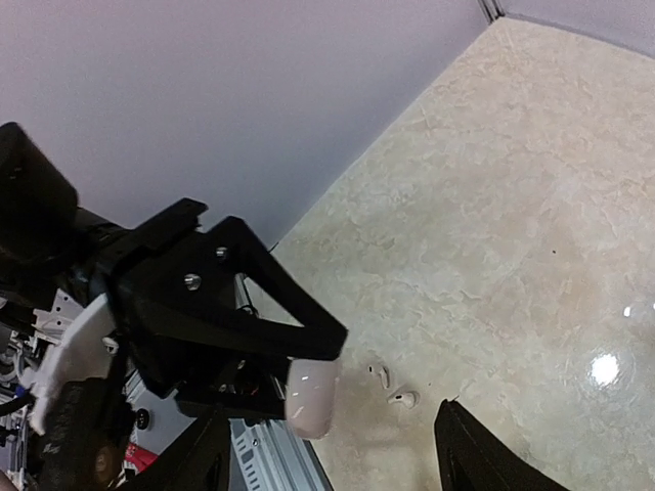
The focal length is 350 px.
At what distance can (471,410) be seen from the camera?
11.77 inches

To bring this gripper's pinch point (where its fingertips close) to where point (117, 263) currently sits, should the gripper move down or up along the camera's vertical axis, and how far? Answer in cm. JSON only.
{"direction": "up", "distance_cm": 4.5}

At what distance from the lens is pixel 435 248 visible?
1.349ft

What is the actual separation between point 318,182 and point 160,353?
0.515 metres

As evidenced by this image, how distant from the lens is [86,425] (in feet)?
0.302

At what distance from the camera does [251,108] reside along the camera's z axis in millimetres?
507

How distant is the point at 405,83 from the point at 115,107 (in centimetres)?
49.1

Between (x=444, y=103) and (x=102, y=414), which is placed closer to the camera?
(x=102, y=414)

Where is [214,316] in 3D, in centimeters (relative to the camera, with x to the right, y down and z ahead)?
(-4.2, 2.7, 12.3)

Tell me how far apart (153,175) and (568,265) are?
1.885 feet

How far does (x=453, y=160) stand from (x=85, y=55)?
536 millimetres

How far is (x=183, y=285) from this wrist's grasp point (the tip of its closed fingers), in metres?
0.077

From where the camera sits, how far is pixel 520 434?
258 mm

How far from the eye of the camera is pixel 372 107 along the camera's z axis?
0.589m

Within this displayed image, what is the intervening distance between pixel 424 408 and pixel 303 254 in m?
0.310

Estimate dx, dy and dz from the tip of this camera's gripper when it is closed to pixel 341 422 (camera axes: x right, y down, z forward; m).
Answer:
(0.013, 0.161, 0.287)

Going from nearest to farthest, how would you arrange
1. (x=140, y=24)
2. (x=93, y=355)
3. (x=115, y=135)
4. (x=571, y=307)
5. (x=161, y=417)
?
(x=93, y=355) < (x=571, y=307) < (x=140, y=24) < (x=115, y=135) < (x=161, y=417)

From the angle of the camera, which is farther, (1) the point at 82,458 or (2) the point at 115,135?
(2) the point at 115,135

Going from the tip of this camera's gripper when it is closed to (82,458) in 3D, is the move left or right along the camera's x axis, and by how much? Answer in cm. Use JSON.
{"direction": "left", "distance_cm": 8.6}

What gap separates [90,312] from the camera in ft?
0.419

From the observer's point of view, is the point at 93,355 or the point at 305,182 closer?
the point at 93,355

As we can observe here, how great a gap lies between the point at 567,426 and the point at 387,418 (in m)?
0.192

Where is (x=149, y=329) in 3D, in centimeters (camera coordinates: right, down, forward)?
(-7.3, 3.5, 12.7)

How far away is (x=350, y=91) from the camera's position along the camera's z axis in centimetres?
55.6

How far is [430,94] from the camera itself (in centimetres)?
53.7

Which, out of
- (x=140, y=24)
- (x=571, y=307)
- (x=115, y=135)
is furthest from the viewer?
(x=115, y=135)

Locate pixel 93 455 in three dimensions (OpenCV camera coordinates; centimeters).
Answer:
(-8.5, 7.6, 9.0)
